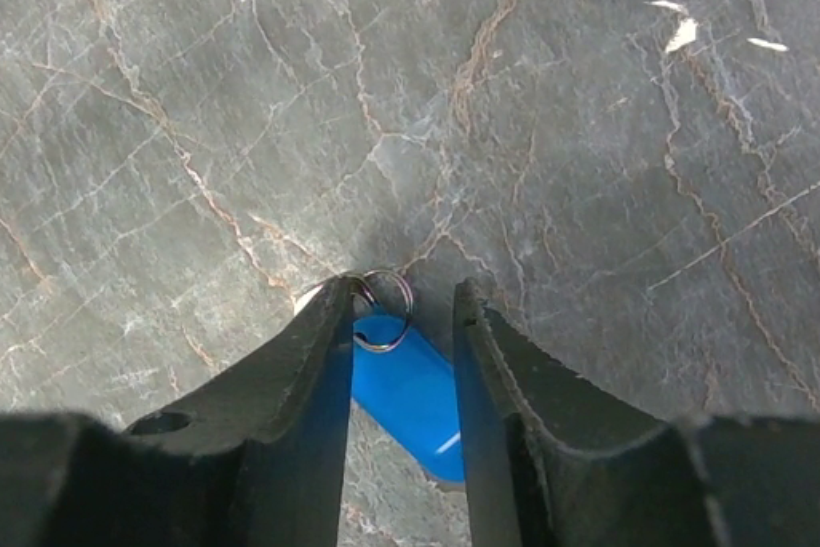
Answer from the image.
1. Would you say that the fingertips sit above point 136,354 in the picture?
Yes.
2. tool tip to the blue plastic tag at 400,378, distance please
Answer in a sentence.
Right now, the blue plastic tag at 400,378 is 0.022 meters from the gripper tips.
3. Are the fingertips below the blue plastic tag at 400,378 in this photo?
No.
